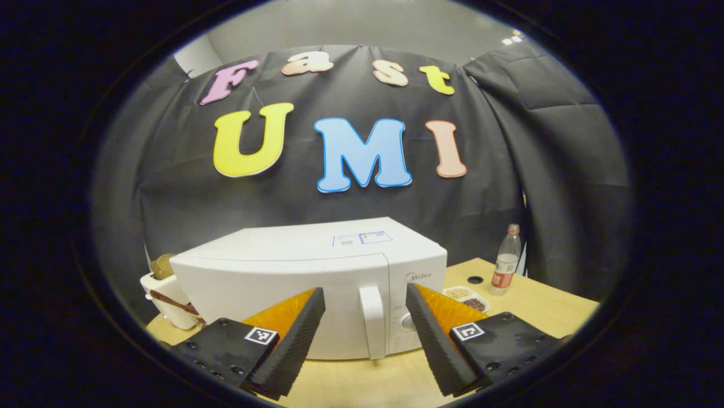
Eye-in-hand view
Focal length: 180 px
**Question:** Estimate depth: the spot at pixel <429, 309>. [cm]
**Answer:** 9.7 cm

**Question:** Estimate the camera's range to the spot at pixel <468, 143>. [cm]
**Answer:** 75.0 cm

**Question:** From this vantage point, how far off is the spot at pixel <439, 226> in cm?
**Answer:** 68.3 cm

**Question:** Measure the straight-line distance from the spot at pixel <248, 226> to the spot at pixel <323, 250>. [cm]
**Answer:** 47.3 cm

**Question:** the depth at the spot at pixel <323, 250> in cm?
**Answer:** 24.1 cm

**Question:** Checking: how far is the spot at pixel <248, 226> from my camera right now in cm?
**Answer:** 55.2 cm

